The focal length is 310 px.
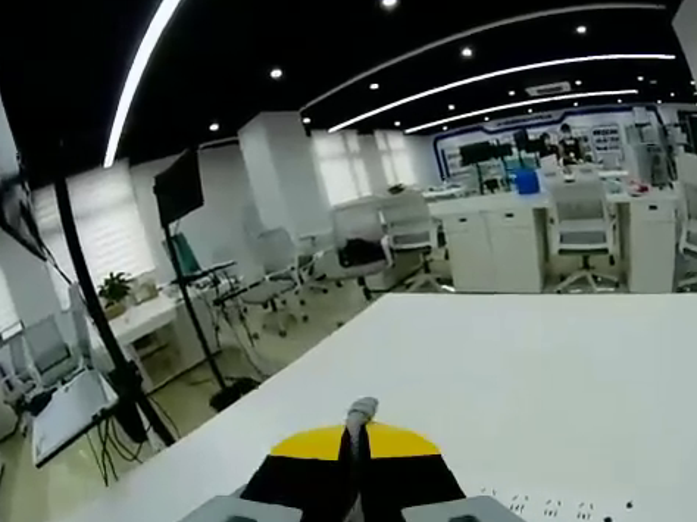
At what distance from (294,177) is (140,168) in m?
2.466

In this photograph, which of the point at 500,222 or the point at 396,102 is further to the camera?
the point at 396,102

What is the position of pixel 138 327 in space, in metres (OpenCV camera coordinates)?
(-1.321, 0.390, 1.610)

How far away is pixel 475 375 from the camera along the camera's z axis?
49.7 cm

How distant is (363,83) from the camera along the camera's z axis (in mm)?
4393

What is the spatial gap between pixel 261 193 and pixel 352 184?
1.944 m

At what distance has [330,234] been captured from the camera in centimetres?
355.8

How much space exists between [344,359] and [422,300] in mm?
331

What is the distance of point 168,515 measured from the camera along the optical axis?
0.292 meters

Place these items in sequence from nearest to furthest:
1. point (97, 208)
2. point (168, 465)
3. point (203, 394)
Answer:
1. point (168, 465)
2. point (203, 394)
3. point (97, 208)

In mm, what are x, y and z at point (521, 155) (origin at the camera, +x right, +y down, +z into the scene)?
(3045, -1937, 4711)

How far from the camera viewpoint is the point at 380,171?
574.9cm

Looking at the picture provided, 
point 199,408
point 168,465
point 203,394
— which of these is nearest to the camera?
point 168,465

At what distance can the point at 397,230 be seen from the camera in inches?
109.53

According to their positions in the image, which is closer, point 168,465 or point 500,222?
point 168,465

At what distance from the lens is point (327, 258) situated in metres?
3.286

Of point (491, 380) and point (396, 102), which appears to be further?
point (396, 102)

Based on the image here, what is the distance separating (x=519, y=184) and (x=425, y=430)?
3.032m

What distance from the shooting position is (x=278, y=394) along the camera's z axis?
0.598m

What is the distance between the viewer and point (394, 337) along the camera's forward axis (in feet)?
2.391

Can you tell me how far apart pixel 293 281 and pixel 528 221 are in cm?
225.3

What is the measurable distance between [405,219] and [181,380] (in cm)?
252.2

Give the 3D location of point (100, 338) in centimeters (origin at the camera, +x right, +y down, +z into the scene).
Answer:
(-62.4, 18.1, 58.2)
